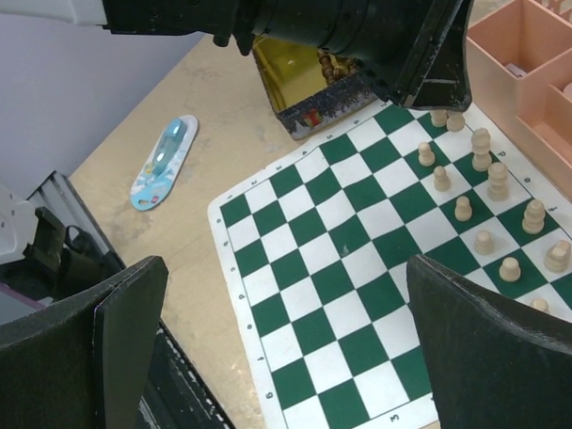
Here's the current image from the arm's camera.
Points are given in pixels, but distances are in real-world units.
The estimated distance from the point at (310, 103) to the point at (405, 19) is 21.9 cm.
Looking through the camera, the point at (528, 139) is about 37.1 cm away.
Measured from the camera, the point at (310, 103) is 48.0 cm away.
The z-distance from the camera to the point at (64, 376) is 8.2 cm.
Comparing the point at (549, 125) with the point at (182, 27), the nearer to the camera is the point at (182, 27).
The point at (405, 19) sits 26.7 cm from the camera.
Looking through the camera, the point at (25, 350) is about 7.0 cm away.
